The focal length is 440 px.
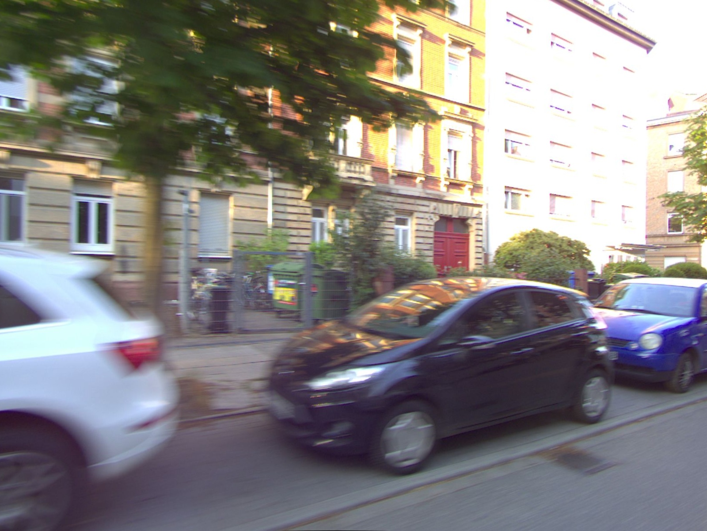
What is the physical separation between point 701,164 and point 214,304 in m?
15.8

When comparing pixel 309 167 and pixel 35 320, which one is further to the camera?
pixel 309 167

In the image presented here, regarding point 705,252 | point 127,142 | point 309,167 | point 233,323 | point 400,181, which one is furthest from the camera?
point 705,252

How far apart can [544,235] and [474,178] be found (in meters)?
4.27

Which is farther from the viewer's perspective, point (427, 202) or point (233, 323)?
point (427, 202)

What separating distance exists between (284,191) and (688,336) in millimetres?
12625

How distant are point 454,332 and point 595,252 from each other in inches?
1072

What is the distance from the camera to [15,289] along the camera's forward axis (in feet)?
7.44

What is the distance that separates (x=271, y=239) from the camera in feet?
48.0

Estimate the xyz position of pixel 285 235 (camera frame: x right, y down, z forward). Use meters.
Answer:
(-2.47, -1.06, 15.71)

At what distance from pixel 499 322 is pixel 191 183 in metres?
12.2

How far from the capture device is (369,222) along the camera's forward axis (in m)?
9.66

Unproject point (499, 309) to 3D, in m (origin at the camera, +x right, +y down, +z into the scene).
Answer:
(1.49, 0.43, 4.49)

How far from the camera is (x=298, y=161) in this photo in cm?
581

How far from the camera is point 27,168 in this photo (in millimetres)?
11711

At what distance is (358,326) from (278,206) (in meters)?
12.4

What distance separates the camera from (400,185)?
18.8m

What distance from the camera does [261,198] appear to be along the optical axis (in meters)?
15.4

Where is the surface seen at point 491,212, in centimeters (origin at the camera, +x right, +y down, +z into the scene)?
(688, -256, 2205)

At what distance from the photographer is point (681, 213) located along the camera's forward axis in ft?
53.4

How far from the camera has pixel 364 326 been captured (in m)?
3.93

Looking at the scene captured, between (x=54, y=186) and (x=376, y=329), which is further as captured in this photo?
(x=54, y=186)

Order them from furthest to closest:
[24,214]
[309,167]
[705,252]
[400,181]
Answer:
[705,252], [400,181], [24,214], [309,167]
